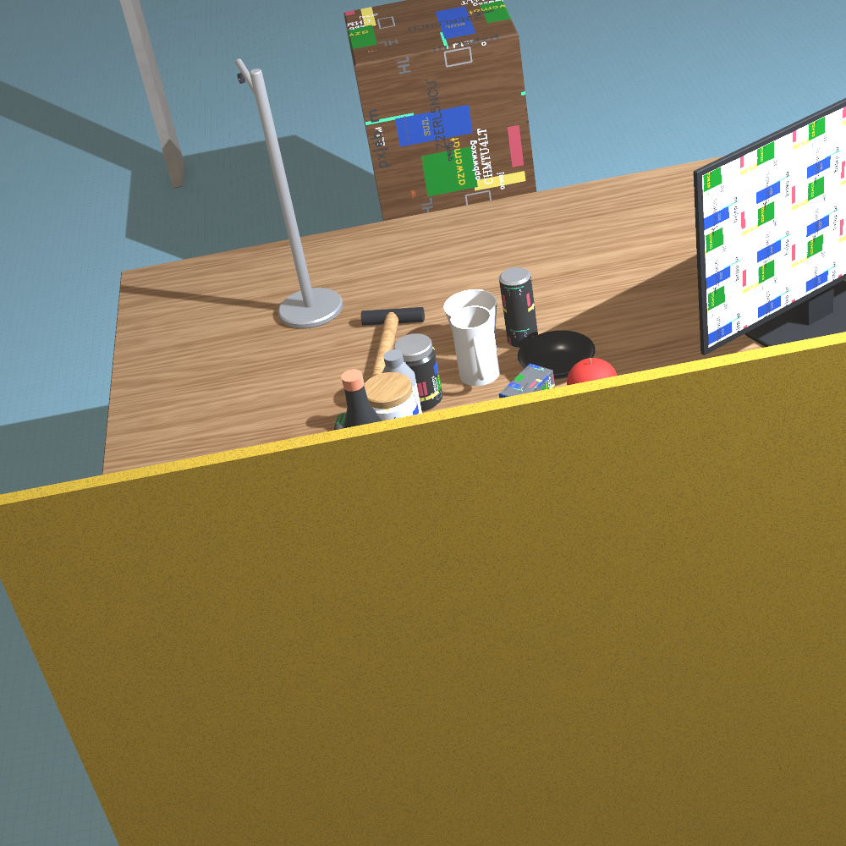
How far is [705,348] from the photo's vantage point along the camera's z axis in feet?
7.381

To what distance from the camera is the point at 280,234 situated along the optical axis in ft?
13.861

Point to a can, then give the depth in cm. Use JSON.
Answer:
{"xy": [518, 305], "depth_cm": 241.3}

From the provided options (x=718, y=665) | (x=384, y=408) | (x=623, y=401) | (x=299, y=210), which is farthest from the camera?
(x=299, y=210)

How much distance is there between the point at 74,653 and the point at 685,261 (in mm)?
1327

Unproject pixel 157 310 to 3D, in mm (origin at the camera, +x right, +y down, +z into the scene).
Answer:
(-500, -211, 2748)

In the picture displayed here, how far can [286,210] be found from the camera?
99.54 inches

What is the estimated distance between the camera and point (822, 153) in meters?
2.194

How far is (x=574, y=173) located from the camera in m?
4.251

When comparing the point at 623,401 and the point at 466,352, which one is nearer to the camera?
the point at 623,401

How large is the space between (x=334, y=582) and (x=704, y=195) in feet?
2.578

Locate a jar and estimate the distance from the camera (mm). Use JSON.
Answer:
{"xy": [422, 367], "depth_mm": 2316}

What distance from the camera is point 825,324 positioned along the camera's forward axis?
2.379m

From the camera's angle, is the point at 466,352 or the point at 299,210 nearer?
the point at 466,352

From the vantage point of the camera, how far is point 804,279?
2.307m

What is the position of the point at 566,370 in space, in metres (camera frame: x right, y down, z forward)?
(0.236, -0.087, 2.395)

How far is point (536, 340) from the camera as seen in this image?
8.008ft

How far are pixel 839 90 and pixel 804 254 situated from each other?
92.85 inches

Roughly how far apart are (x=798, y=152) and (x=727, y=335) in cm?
29.6
